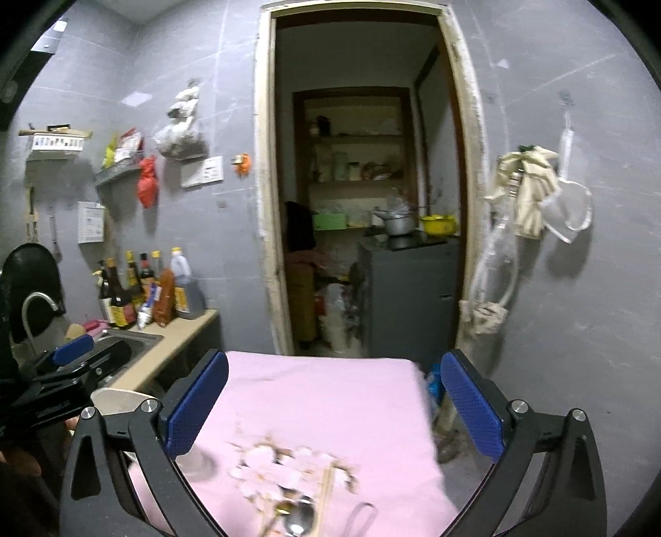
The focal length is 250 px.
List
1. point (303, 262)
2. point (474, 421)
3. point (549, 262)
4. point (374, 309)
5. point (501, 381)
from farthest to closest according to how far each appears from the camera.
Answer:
point (303, 262)
point (374, 309)
point (501, 381)
point (549, 262)
point (474, 421)

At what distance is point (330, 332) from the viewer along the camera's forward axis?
185.1cm

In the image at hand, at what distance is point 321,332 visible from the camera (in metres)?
1.885

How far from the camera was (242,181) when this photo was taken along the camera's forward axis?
0.750 m

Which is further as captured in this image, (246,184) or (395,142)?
(395,142)

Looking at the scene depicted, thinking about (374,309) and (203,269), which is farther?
(374,309)

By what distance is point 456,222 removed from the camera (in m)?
1.235

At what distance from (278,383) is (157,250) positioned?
750 millimetres

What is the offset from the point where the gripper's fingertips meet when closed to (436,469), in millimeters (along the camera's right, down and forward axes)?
(153, 244, 144)

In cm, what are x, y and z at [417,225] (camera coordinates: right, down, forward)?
(51.2, -32.1, 144.6)

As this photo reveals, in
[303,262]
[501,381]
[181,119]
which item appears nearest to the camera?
[181,119]

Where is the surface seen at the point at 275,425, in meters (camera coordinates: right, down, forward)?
(-0.098, 0.254, 0.381)

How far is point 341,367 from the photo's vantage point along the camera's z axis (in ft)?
1.786

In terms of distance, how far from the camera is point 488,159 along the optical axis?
2.170 feet

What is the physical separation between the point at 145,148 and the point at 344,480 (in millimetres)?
1202

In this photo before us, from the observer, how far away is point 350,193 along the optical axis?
2014 millimetres

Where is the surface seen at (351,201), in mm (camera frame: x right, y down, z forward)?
(159, -638, 2038)

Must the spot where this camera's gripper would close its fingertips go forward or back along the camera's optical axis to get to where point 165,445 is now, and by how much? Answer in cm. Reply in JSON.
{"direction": "back", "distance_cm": 7.8}

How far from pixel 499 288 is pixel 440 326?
58.7cm

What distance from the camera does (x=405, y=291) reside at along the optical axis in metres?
1.197

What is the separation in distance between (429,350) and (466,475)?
0.730m

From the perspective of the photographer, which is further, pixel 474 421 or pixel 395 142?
pixel 395 142

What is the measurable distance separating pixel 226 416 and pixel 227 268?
0.558 m

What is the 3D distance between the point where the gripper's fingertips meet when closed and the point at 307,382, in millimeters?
411

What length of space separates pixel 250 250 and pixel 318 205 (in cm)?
134.2

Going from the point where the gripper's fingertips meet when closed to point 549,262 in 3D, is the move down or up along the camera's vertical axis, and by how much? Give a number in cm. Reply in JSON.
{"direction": "up", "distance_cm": 8.2}

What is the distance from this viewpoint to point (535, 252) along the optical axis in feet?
1.888
